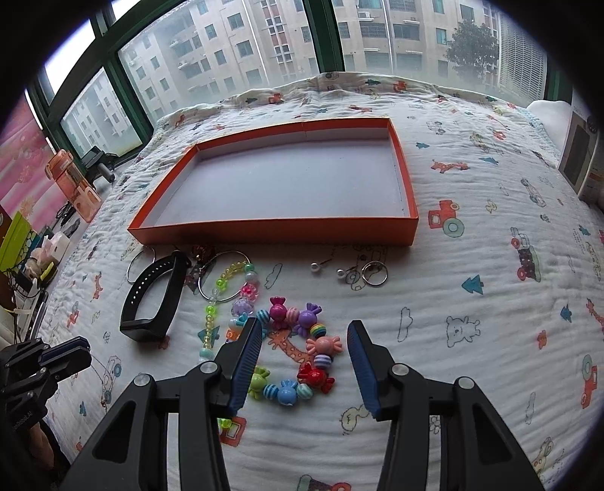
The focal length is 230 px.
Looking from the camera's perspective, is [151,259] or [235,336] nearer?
[235,336]

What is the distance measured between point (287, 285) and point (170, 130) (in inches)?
24.03

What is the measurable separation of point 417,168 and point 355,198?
0.296 feet

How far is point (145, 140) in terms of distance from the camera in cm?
56.2

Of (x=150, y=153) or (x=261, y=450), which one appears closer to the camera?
(x=261, y=450)

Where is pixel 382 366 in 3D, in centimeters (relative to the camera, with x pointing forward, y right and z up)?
(7.6, 2.9, -3.9)

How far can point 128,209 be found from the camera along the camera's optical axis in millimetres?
319

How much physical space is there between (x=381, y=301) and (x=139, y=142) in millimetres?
921

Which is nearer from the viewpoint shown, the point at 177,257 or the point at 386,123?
the point at 177,257

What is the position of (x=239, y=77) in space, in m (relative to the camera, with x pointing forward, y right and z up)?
(0.432, -0.161, 0.462)

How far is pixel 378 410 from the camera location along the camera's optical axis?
0.199ft

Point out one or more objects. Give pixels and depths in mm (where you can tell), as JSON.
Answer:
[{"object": "empty orange cardboard tray", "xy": [272, 230], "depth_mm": 176}, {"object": "candy-bead bracelet", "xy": [302, 351]}, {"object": "quilted cartoon-print bedspread", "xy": [472, 286], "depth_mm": 133}]

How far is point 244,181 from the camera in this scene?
0.26m

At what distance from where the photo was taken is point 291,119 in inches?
13.73

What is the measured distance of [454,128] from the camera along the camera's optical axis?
0.26 metres

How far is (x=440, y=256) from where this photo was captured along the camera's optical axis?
15.3cm

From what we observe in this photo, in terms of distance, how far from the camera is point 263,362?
13.7 centimetres

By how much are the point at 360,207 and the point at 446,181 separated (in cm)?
10.5
